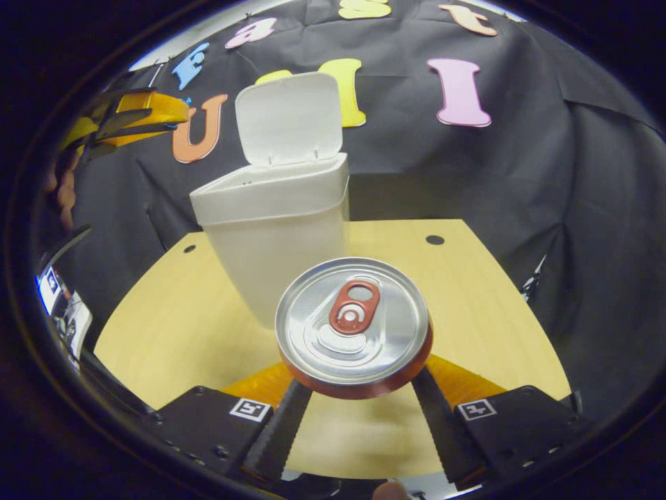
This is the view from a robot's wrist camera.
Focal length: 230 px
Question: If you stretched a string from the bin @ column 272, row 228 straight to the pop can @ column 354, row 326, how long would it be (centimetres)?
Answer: Around 18.9 centimetres.

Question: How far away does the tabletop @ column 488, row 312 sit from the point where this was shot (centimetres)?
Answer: Around 33.1 centimetres.

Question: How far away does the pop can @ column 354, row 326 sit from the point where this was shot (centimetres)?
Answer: Around 9.0 centimetres.

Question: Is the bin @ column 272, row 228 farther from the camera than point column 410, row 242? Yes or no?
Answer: No.

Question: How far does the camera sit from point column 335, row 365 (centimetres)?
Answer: Around 8.2 centimetres.

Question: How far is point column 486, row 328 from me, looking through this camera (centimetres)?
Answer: Around 30.4 centimetres.

